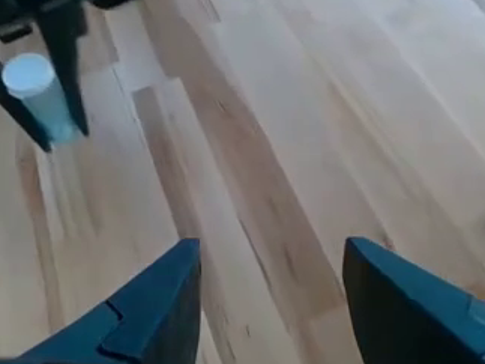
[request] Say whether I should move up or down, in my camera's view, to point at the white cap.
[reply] up
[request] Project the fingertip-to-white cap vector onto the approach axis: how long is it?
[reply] 7.1 inches
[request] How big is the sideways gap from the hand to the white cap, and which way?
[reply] left: 5.1 inches
